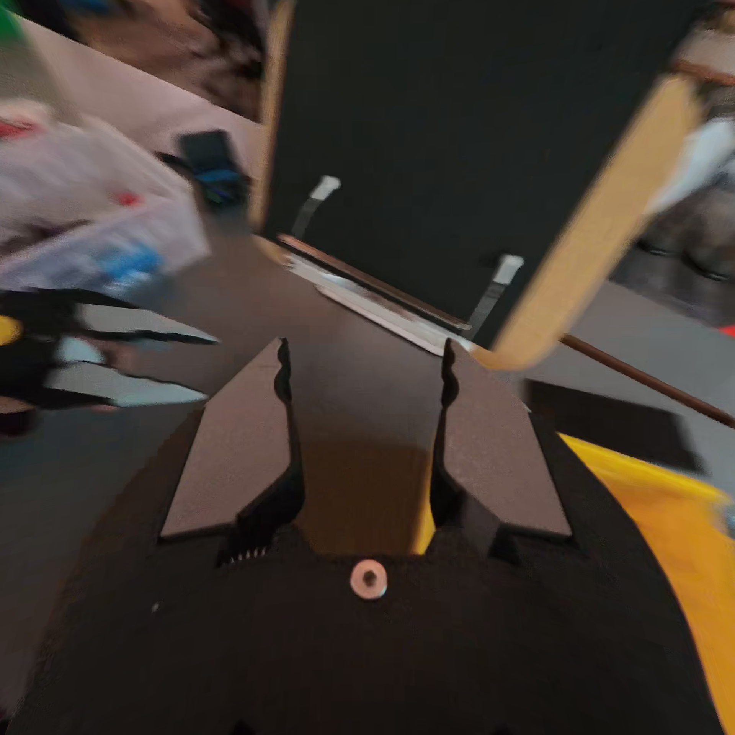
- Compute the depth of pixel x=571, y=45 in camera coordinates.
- About 21.1 centimetres
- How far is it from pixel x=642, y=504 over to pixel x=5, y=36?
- About 153.7 centimetres
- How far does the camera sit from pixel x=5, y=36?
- About 75.1 centimetres
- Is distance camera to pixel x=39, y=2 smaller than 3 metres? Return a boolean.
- True
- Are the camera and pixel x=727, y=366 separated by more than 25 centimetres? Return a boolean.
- True
